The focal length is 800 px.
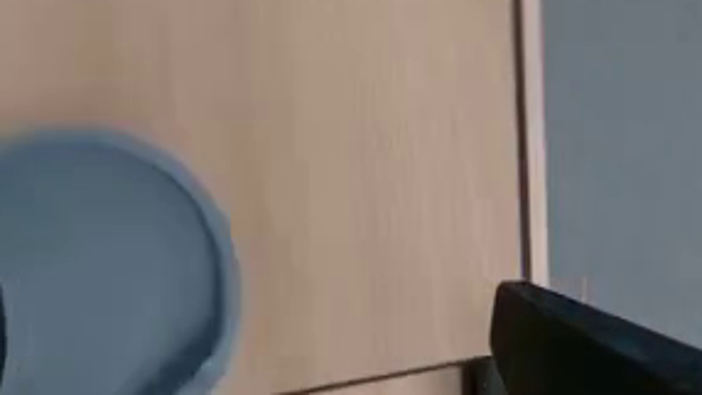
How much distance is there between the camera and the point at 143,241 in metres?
0.144

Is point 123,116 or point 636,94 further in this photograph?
point 636,94

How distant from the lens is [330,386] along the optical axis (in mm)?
260

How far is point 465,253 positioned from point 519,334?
162mm

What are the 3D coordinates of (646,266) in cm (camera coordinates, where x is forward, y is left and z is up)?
(151.6, -49.7, -11.7)

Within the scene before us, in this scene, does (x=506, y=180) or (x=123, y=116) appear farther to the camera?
(x=506, y=180)

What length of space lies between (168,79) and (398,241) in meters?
0.089

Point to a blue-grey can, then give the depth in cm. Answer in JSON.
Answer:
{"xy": [62, 298], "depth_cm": 13.9}

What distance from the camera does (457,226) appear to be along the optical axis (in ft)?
0.880

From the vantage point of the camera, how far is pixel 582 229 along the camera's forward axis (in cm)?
144.7

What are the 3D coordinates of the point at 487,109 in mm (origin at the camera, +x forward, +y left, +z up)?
(267, -42, 28)

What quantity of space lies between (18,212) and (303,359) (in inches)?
5.30

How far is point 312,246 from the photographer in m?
0.248

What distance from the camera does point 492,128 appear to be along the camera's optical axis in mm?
269

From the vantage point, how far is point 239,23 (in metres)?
0.228

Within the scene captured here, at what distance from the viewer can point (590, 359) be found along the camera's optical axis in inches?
3.70

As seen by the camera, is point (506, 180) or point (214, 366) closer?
point (214, 366)

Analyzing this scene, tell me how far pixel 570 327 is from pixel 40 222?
8.8cm
